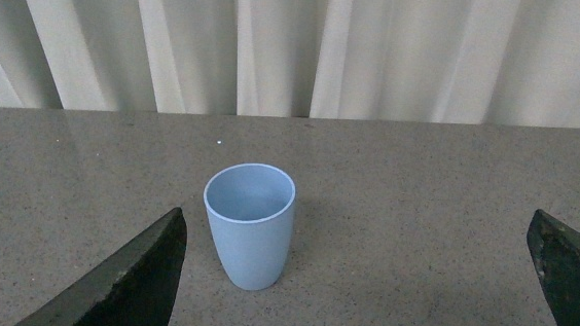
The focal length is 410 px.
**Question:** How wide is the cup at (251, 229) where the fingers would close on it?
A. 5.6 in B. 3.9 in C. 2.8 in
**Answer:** C.

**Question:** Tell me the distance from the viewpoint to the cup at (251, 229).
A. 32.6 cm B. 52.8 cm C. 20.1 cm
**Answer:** A.

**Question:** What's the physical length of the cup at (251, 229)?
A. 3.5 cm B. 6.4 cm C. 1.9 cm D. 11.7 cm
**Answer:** D.

